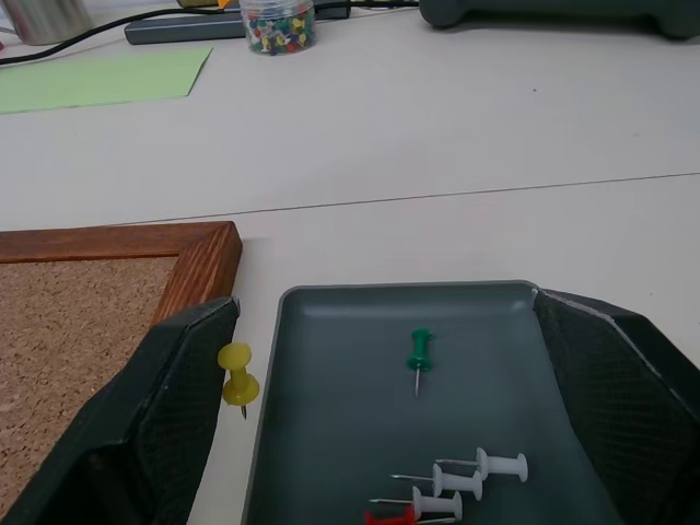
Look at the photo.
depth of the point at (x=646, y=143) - 9.3 inches
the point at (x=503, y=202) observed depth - 8.2 inches
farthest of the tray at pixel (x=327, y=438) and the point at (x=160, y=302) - The point at (x=160, y=302)
